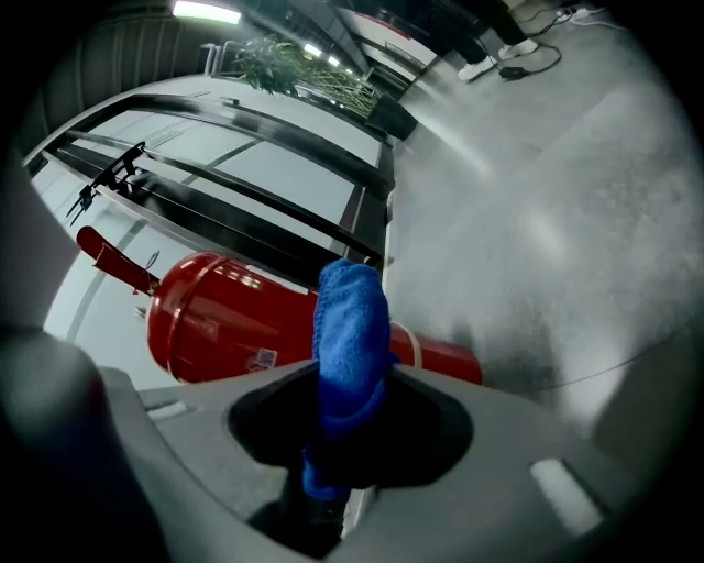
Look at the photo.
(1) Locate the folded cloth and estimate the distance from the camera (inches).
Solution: [352, 318], 3.9 inches
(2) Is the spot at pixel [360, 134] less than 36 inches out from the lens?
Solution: no
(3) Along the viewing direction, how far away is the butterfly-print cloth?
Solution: I can't see the butterfly-print cloth here.
